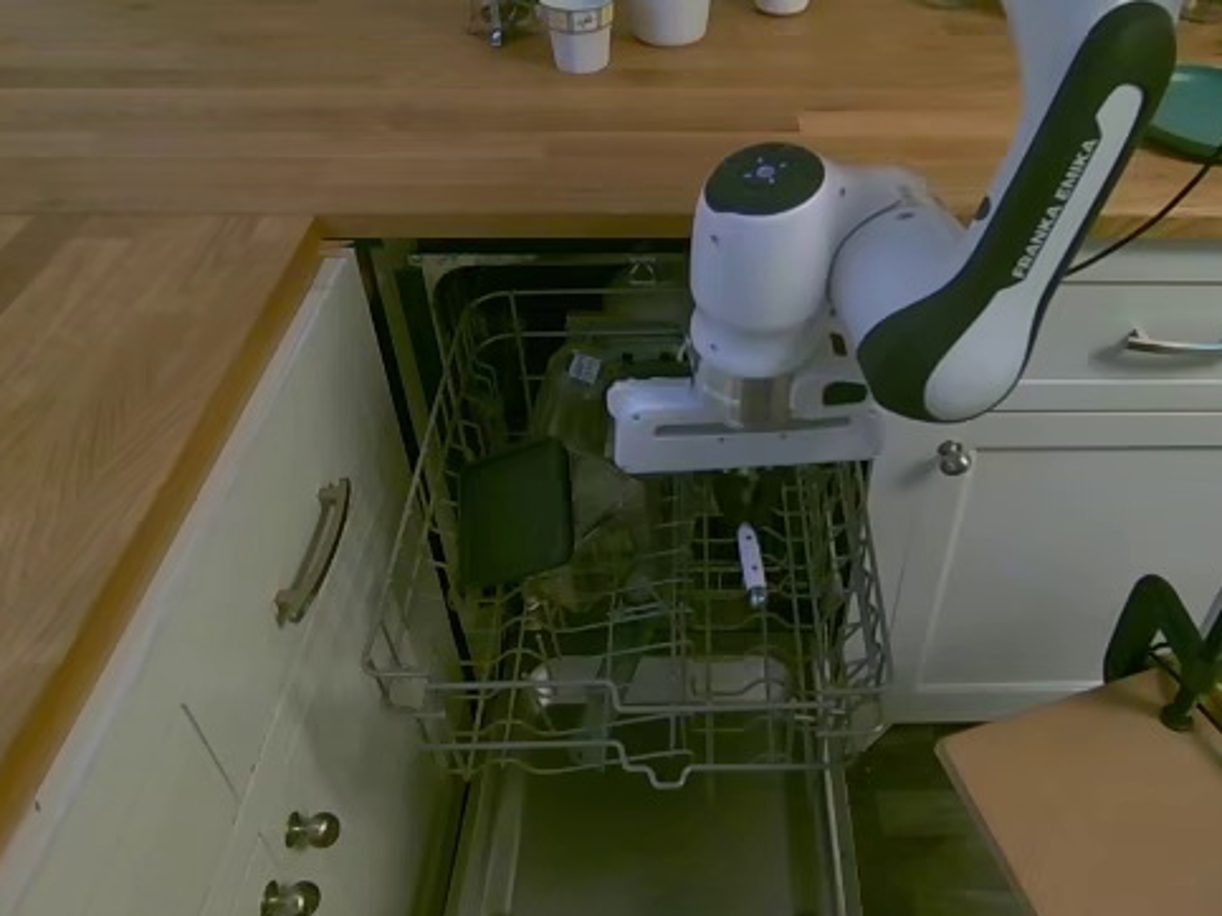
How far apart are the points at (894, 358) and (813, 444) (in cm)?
20.0
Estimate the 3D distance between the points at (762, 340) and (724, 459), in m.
0.142
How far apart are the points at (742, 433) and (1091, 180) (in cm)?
31.4
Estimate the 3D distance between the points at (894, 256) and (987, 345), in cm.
8.2
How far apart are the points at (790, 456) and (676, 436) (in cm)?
8.9
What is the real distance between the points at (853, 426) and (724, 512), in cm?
13.6
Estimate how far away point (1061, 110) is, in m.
0.473
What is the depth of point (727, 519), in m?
0.798
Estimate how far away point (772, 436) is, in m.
0.724
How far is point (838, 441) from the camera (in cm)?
73.2
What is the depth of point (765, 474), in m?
0.763
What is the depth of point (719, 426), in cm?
71.7
